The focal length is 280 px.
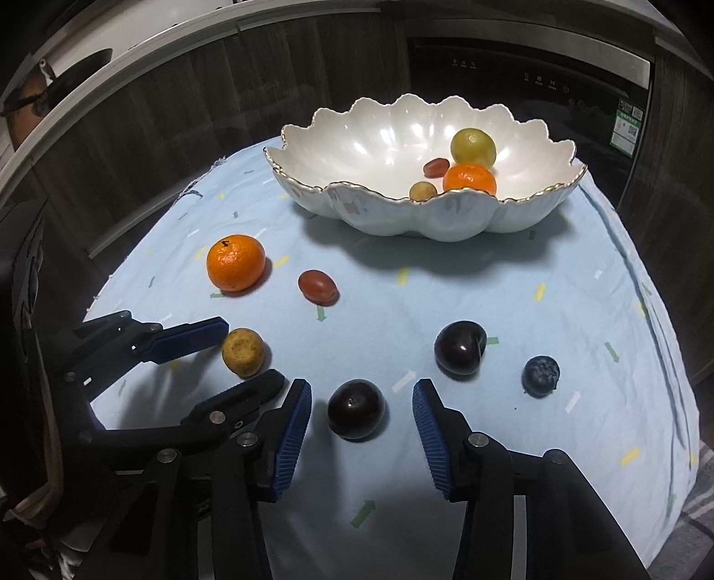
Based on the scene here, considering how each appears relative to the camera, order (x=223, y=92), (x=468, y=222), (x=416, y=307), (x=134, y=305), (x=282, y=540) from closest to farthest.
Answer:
(x=282, y=540)
(x=468, y=222)
(x=416, y=307)
(x=134, y=305)
(x=223, y=92)

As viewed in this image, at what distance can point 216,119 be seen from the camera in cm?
50.6

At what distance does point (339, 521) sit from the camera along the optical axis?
0.093 m

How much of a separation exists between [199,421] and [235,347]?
0.173 feet

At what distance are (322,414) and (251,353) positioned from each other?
0.050 m

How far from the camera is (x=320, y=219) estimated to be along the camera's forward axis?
9.55 inches

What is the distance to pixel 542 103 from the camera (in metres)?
0.337

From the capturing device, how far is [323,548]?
84 mm

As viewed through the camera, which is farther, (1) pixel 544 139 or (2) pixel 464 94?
(2) pixel 464 94

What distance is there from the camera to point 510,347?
0.138 meters

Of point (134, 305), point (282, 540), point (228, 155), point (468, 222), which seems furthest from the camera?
point (228, 155)

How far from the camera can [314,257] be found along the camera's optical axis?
0.690 ft

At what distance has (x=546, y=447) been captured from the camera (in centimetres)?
9.7

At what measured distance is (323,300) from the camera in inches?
6.89

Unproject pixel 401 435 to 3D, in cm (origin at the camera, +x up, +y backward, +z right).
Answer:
(-6.7, -11.7, 2.1)

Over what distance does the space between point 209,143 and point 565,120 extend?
2.412ft

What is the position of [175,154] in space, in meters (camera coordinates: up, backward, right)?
(0.329, -0.505, -0.426)

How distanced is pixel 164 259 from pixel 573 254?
15.12 inches

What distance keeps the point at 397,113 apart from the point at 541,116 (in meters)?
0.297

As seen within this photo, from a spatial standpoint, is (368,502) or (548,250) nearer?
(368,502)

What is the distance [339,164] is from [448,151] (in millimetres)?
130

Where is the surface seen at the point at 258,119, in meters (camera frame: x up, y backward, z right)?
(0.416, -0.558, -0.237)

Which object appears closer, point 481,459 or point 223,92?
point 481,459
